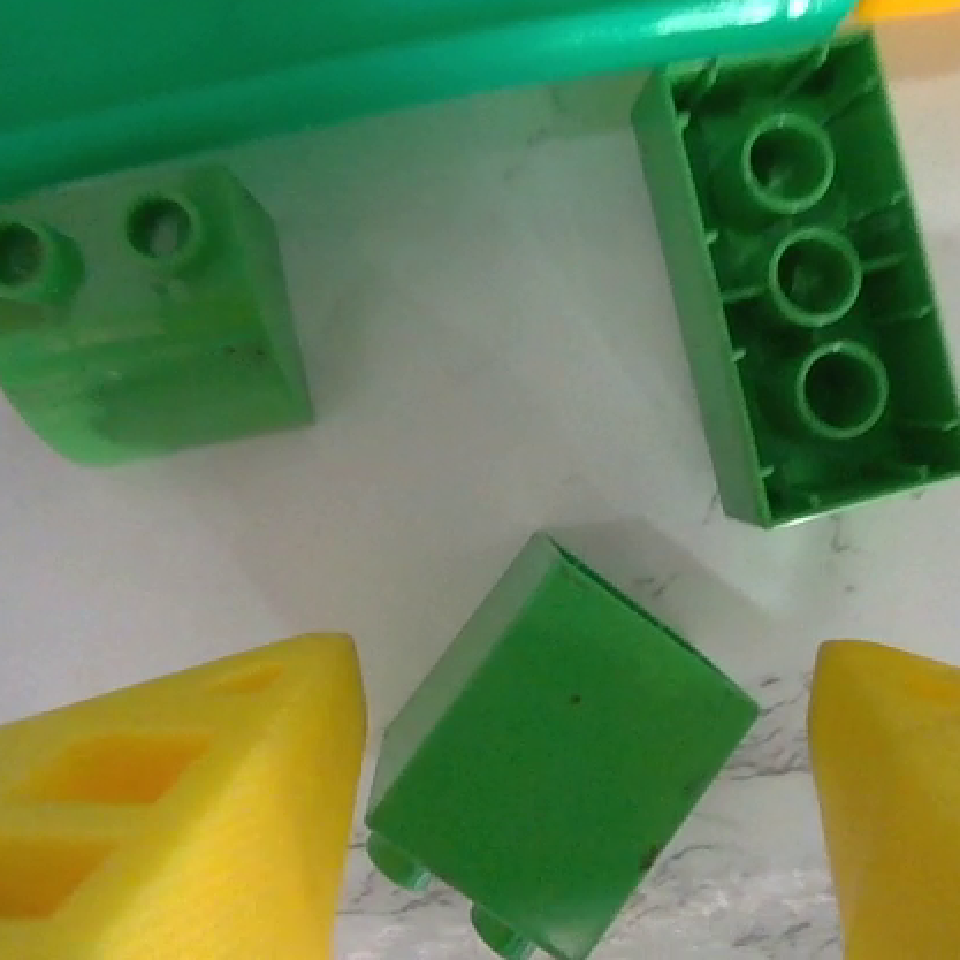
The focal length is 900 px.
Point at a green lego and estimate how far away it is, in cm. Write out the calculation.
Location: (565, 735)
Opposite edges: (454, 888), (651, 618)
Size in pixels = √((651 − 454)² + (888 − 618)²) = 334 px
Physical size ≈ 3.9 cm
Depth = focal length × physical size ÷ size in pixels = 900 × 3.9 ÷ 334 = 10.5 cm
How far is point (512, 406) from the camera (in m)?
0.138
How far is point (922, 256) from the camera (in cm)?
12.3
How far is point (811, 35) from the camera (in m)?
0.118
